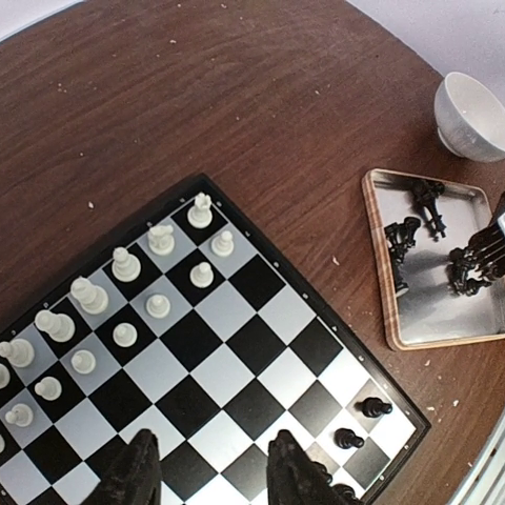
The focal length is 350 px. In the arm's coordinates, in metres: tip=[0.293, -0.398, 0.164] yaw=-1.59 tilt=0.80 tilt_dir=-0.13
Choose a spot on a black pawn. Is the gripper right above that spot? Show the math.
Black pawn: pixel (375, 407)
Where the gripper would land: (189, 417)
Offset right in the picture ≈ 0.133 m
Offset up in the picture ≈ 0.001 m
Picture right, in the arm's axes = (cos(yaw), sin(yaw)) = (cos(-1.59), sin(-1.59)) = (-0.019, -1.000)
Picture up, in the arm's axes = (-sin(yaw), cos(yaw)) = (1.000, -0.019)
Move = offset right · picture right + offset up · picture up = 0.133 · (-0.019, -1.000) + 0.001 · (1.000, -0.019) = (-0.002, -0.133) m
Target = tip + move = (0.293, -0.398) + (-0.002, -0.133) = (0.291, -0.531) m
Distance to move = √((-0.002)² + (-0.133)²) = 0.133 m
Lined up (within 0.02 m)? 0.133 ≥ 0.02, so no
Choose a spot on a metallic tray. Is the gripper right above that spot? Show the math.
Metallic tray: pixel (430, 316)
Where the gripper would land: (189, 417)
Offset right in the picture ≈ 0.216 m
Offset up in the picture ≈ 0.074 m
Picture right, in the arm's axes = (cos(yaw), sin(yaw)) = (cos(-1.59), sin(-1.59)) = (-0.019, -1.000)
Picture up, in the arm's axes = (-sin(yaw), cos(yaw)) = (1.000, -0.019)
Move = offset right · picture right + offset up · picture up = 0.216 · (-0.019, -1.000) + 0.074 · (1.000, -0.019) = (0.070, -0.217) m
Target = tip + move = (0.293, -0.398) + (0.070, -0.217) = (0.363, -0.615) m
Distance to move = √(0.070² + (-0.217)²) = 0.228 m
Lined up (within 0.02 m)? 0.228 ≥ 0.02, so no
